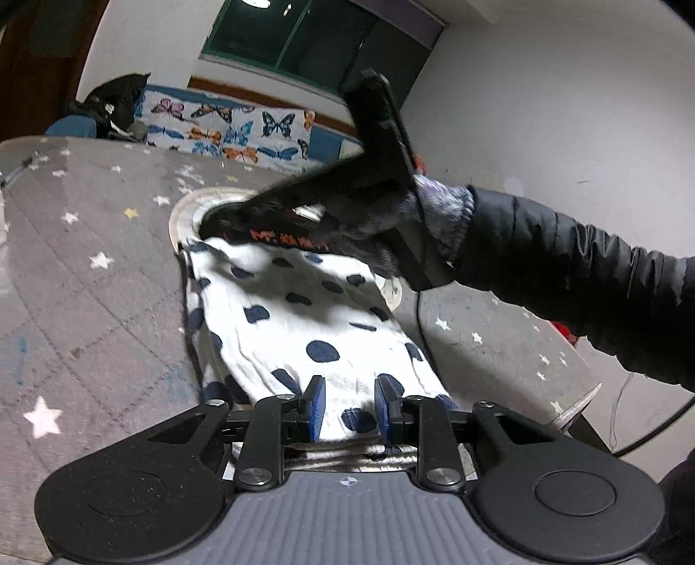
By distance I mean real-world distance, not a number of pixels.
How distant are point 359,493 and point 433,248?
0.751 feet

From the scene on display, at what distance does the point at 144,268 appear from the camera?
0.24m

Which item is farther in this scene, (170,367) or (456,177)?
(456,177)

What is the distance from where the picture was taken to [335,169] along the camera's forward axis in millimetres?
207

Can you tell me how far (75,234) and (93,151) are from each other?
0.32 meters

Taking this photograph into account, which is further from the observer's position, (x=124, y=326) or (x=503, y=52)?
(x=503, y=52)

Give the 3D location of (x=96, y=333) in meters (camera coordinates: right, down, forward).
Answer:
(-0.172, 0.018, 0.171)

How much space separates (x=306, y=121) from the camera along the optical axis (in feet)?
6.11

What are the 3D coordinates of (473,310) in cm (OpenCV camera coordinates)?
(19.8, 0.5, 48.9)

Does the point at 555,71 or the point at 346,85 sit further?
the point at 346,85

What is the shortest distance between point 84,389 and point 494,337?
486mm

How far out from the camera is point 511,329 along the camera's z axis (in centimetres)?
50.6

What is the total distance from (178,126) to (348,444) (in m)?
1.99

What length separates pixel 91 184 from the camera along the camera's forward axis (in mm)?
307

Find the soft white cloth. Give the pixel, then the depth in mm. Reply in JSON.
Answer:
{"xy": [300, 330], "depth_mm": 207}

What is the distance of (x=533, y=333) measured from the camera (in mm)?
551

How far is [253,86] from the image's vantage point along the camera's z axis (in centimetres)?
212.6

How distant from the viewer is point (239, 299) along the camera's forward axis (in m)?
0.21
